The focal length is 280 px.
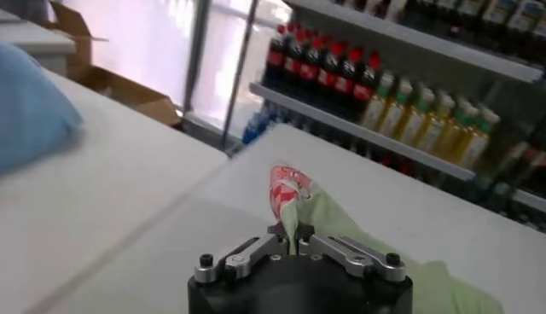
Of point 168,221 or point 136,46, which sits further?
point 136,46

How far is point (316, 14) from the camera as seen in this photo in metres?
1.262

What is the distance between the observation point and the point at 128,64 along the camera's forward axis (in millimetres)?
2147

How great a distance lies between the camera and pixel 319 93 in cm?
107.8

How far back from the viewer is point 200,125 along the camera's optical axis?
2.137m

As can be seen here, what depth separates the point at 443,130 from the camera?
3.207ft

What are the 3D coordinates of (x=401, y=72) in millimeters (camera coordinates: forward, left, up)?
(1216, -558, 384)

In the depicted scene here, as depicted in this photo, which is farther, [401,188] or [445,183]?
[445,183]

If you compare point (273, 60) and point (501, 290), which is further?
point (273, 60)

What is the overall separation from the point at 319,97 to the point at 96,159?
2.845ft

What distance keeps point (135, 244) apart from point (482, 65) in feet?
3.463

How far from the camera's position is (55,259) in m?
0.243

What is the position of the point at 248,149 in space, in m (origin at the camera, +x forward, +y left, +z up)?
(0.505, 0.044, 0.021)

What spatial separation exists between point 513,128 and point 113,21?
7.995ft

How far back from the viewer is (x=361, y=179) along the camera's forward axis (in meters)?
0.530

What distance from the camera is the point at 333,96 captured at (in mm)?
1065

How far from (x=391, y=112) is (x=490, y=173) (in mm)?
369
